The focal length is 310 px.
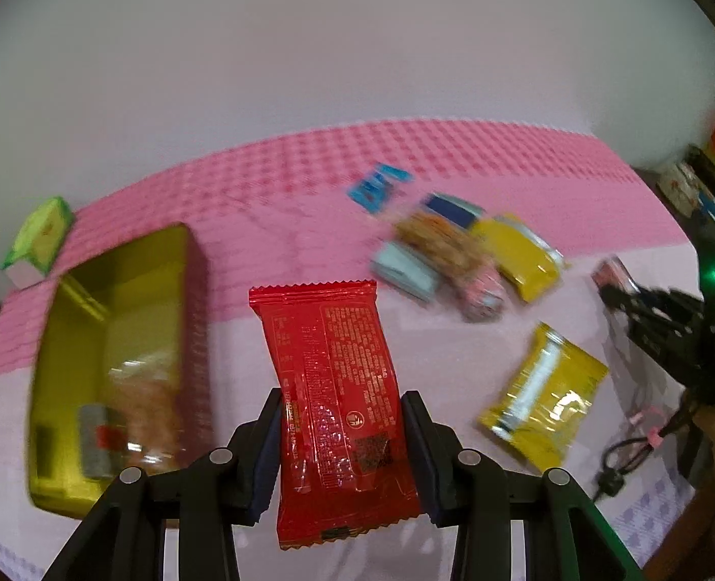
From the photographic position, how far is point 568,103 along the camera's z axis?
1.387ft

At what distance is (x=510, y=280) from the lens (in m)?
0.237

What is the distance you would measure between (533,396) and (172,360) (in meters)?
0.270

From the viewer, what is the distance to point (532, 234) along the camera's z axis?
0.254 m

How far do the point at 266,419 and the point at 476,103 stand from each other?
539 millimetres

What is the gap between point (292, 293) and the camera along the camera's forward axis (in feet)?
0.444

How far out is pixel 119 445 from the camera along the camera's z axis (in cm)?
16.0

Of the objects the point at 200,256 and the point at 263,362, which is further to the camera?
the point at 200,256

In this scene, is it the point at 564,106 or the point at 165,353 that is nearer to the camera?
the point at 165,353

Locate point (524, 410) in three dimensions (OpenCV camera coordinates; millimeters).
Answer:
(110, 75, 171)

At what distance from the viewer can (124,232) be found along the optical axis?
12.40 inches

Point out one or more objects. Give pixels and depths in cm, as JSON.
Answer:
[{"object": "red packet", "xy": [337, 404], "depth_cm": 10.9}, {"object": "toffee box", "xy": [109, 358], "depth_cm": 21.4}]

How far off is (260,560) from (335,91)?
51.9cm

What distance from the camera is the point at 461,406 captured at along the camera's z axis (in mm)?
193

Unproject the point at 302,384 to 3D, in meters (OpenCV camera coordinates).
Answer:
(-0.020, 0.035, 0.111)

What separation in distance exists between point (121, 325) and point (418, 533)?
11.90 inches

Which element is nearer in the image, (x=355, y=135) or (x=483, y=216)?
(x=483, y=216)

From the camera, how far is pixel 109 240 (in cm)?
30.9
